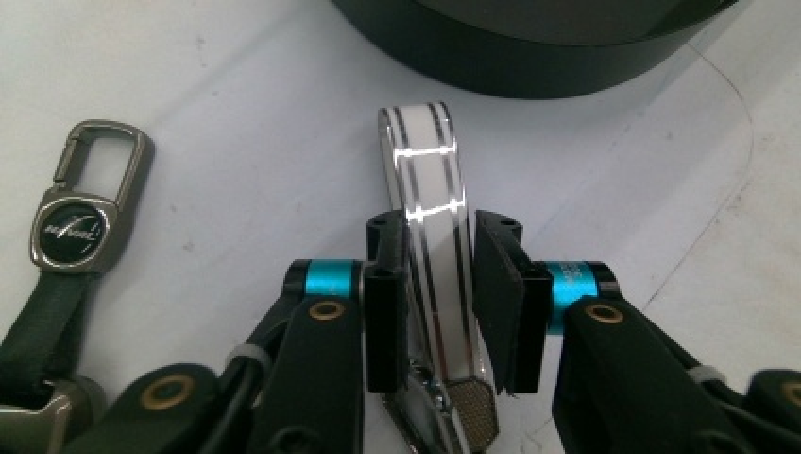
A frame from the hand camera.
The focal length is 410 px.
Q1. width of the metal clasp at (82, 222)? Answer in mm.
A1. 21mm.

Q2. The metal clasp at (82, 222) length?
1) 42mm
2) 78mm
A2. 1) 42mm

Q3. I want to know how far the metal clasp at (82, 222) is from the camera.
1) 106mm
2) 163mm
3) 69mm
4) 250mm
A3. 1) 106mm

